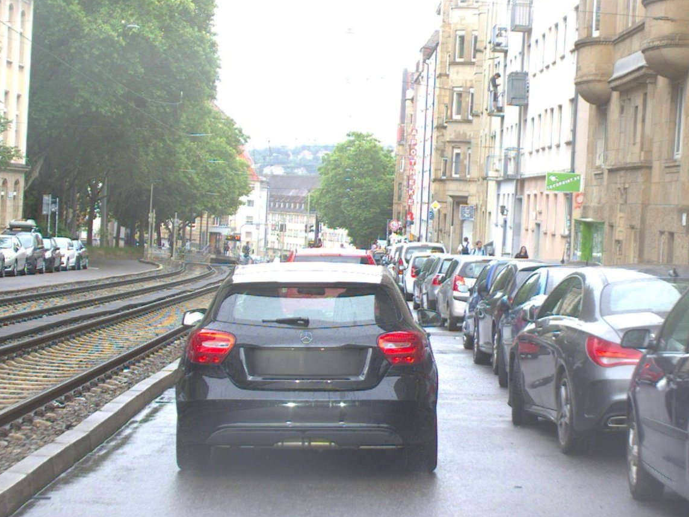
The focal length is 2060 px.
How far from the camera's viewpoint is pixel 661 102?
46107 millimetres

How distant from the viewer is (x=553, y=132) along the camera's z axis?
235ft

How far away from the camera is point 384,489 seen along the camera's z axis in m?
13.2

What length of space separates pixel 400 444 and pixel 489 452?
2.56m

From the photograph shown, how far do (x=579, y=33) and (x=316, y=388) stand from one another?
2074 inches

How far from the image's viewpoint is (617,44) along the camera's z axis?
169 feet

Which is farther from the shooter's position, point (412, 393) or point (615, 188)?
point (615, 188)

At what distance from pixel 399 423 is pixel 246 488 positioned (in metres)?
1.10

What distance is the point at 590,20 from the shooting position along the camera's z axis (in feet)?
204

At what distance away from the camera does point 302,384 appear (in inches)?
520

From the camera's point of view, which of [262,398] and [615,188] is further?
[615,188]

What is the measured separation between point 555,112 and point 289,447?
5921 centimetres

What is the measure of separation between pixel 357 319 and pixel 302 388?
1.86ft

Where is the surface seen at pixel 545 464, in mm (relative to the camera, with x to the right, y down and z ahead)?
(1432, 1463, 14668)

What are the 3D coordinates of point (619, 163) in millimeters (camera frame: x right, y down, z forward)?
(7217, -2479, 53978)

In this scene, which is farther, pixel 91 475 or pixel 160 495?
pixel 91 475

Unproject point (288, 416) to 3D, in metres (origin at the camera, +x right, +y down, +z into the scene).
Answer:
(-0.35, 0.99, 13.04)

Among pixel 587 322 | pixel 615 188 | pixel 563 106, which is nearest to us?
pixel 587 322

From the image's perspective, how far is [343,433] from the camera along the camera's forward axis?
13.1m

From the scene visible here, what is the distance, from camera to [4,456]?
14.7 meters

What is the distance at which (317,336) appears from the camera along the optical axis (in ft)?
43.1

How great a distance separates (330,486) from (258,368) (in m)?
0.90

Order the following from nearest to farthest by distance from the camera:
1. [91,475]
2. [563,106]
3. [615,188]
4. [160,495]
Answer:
[160,495]
[91,475]
[615,188]
[563,106]
